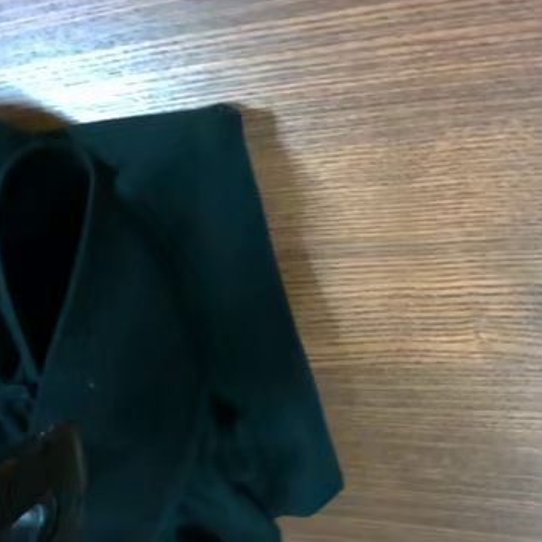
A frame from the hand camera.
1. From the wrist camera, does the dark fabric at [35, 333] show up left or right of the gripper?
Relative to the end effector, the dark fabric at [35, 333] falls on the left.
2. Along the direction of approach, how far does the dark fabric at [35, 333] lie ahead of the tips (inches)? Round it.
The axial distance from the jaws to the dark fabric at [35, 333] is 4 inches.
